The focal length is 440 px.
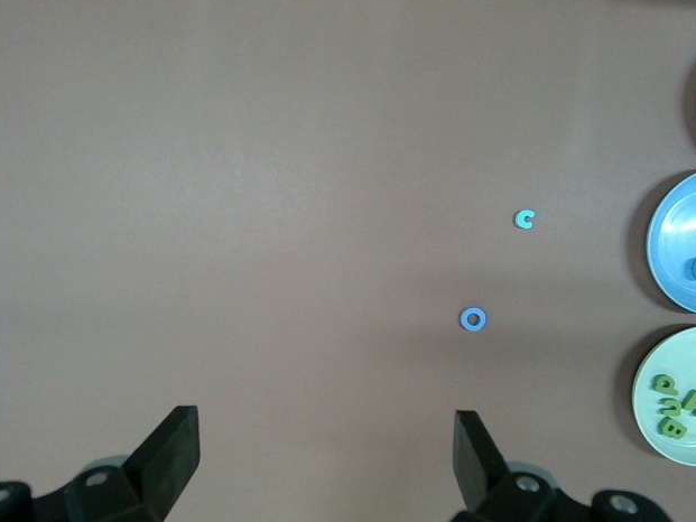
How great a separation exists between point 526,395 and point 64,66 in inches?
30.59

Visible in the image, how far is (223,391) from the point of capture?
0.614 m

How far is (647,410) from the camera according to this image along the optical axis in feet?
1.949

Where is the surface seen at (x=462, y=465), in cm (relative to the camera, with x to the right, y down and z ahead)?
(3.7, 6.6, 13.7)

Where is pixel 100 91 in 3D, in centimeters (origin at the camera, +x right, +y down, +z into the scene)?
(-33.3, -22.8, 58.7)

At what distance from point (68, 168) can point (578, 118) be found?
69.5 cm

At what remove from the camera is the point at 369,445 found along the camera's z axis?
0.616m

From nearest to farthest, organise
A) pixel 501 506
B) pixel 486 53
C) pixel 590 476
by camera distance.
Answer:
pixel 501 506 → pixel 486 53 → pixel 590 476

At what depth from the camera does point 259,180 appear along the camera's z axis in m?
0.592

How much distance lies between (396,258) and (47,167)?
0.492m

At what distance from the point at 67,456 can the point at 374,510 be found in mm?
452

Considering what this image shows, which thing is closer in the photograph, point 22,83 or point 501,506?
point 501,506

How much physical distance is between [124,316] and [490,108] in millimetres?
578

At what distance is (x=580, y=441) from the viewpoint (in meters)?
0.609

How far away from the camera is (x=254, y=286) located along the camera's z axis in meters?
0.602

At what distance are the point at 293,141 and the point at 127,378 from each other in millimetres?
407

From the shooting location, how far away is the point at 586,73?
57.2cm

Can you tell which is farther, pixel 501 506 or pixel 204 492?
pixel 204 492

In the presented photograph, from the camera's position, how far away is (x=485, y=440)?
126 mm

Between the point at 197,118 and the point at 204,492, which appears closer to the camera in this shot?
the point at 197,118

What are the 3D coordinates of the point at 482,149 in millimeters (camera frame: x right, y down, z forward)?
(181, -150, 583)

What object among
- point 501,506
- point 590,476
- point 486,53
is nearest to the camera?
point 501,506

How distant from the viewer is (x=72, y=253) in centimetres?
60.4
